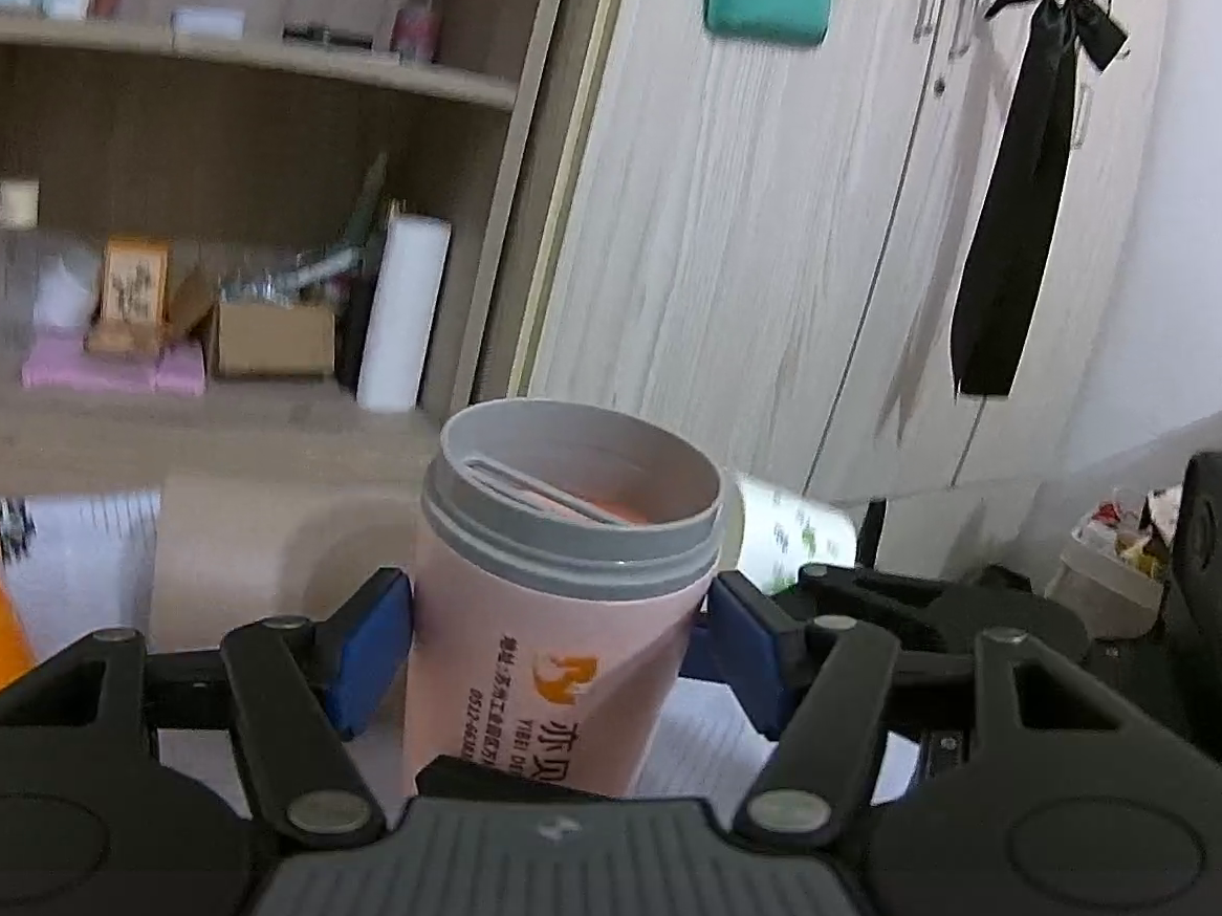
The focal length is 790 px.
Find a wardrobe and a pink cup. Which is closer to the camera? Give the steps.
Wardrobe: at (762, 245), depth ~ 68.4 cm
Pink cup: at (570, 539), depth ~ 11.9 cm
Compare the depths: 11.9 < 68.4
Closer to the camera: pink cup
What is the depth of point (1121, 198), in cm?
102.8
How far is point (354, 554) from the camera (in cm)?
22.4
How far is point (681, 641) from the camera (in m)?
0.134
